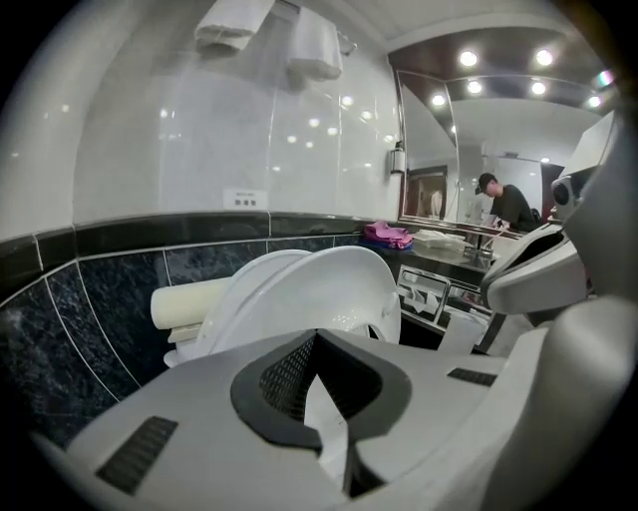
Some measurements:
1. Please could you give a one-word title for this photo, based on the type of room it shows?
Bathroom
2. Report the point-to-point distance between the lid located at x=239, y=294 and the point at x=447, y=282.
Somewhere around 48.8 centimeters.
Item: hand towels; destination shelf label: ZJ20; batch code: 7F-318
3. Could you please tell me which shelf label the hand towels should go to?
ZJ20
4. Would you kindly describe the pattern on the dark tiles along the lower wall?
Mottled, marble-like pattern
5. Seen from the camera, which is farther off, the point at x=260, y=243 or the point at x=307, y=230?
Farther: the point at x=307, y=230
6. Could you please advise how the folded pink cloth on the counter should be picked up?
Pinch a fold and lift gently
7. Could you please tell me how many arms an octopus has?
An octopus has eight arms.
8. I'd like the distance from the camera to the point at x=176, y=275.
Roughly 25.1 centimeters.
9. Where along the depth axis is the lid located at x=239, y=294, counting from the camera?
Close to 16.0 centimeters.
